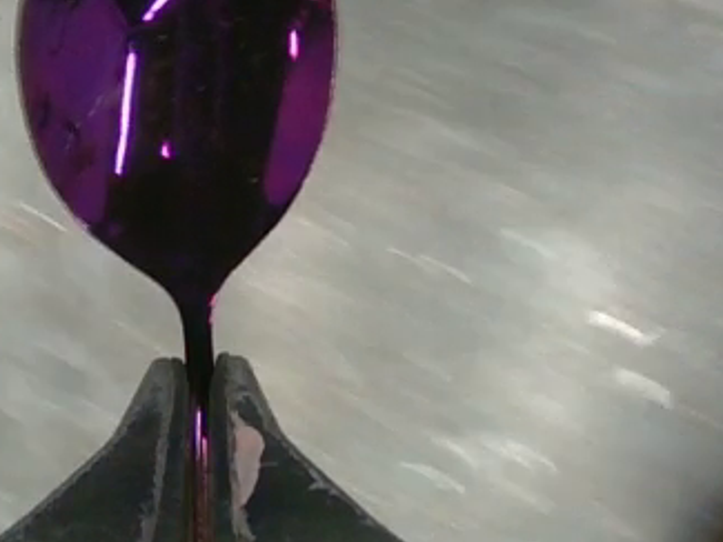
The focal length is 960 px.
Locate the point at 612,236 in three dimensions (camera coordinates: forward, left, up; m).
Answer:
(0.302, -0.073, 0.010)

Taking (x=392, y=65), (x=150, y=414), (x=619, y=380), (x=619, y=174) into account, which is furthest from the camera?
(x=619, y=380)

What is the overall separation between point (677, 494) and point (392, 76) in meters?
0.18

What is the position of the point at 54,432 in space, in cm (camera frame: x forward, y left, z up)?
(27.8, 9.2, -4.8)

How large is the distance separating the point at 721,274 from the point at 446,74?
115 millimetres

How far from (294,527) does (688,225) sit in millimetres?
249

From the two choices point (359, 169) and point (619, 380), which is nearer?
point (359, 169)

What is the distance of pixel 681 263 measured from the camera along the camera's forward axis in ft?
1.02

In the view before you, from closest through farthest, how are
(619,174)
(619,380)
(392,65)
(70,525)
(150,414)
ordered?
(70,525), (150,414), (392,65), (619,174), (619,380)

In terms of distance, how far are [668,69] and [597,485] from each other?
0.14 meters

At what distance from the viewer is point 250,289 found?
277 millimetres

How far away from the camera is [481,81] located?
27.1 cm

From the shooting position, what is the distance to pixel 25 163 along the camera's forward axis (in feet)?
0.80

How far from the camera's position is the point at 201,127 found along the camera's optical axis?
0.12m

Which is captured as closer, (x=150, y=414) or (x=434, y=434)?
(x=150, y=414)

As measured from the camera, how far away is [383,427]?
30.8 cm

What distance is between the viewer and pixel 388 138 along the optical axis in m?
0.27

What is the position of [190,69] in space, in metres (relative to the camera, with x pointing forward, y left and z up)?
(0.119, 0.022, 0.025)

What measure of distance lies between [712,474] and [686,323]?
0.06 meters

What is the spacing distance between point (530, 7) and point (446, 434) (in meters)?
0.13

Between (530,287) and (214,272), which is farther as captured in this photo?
(530,287)

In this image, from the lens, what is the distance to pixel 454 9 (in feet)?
0.86

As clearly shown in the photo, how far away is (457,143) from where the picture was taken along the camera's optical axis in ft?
0.91
